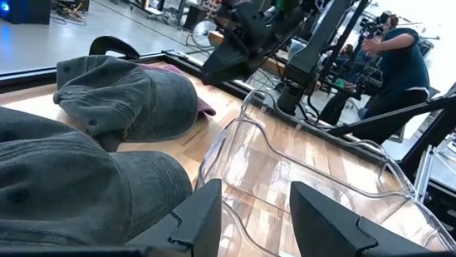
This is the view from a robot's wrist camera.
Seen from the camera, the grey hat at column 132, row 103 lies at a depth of 36.6 cm.
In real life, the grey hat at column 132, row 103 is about 20.5 cm long.
